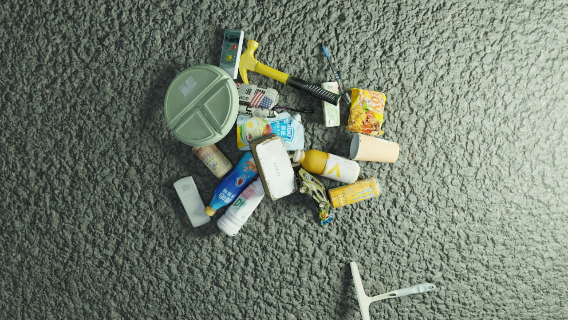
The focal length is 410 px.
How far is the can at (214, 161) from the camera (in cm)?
115.8
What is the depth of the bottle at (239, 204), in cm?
117.6
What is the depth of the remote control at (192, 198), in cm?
119.4
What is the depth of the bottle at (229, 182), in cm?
116.9
